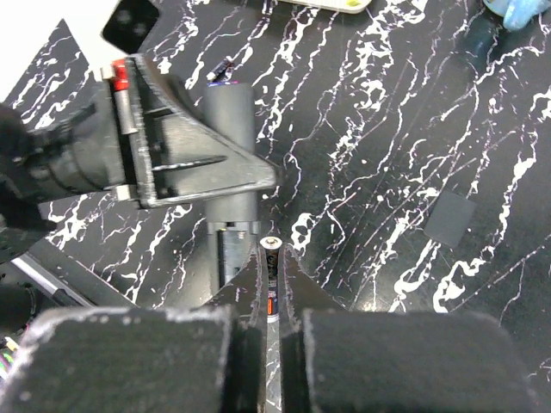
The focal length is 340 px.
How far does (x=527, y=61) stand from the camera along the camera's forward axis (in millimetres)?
391

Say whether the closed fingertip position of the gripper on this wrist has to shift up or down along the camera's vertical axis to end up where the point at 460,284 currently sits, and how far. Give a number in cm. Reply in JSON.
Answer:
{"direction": "down", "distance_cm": 5.9}

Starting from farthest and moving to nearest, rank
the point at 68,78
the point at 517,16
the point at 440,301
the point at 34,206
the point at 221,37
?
the point at 68,78
the point at 221,37
the point at 517,16
the point at 440,301
the point at 34,206

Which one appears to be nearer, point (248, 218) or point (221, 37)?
point (248, 218)

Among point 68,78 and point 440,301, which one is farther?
point 68,78

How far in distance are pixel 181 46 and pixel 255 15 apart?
0.388ft

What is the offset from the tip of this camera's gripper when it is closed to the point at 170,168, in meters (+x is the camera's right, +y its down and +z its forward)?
(-0.069, -0.047, 0.070)

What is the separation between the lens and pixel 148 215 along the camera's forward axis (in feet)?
1.46

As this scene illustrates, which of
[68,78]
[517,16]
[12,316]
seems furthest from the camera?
[68,78]

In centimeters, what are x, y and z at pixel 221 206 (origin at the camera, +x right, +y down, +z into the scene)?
(-3.9, -0.3, 23.0)

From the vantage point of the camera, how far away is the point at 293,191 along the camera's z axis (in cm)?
41.1

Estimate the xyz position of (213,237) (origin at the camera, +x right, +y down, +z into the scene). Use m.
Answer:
(-0.046, 0.019, 0.236)

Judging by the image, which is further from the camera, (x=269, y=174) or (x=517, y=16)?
(x=517, y=16)

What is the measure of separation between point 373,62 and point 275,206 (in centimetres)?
22.4

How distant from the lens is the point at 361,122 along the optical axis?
414mm

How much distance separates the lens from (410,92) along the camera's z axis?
1.346ft

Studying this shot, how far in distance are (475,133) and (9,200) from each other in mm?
456

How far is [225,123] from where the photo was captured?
22.8cm

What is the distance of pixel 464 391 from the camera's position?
0.098 feet

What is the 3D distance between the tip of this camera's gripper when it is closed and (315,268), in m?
0.24

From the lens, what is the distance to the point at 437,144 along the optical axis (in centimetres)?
38.9

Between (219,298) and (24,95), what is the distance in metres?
0.64

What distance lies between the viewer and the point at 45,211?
479 millimetres

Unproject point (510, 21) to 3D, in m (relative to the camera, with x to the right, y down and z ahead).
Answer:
(0.265, -0.216, 0.382)

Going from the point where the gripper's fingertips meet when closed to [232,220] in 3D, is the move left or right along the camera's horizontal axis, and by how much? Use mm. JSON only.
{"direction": "left", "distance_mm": 29}

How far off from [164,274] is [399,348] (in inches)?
16.67

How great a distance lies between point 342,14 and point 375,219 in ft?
0.95
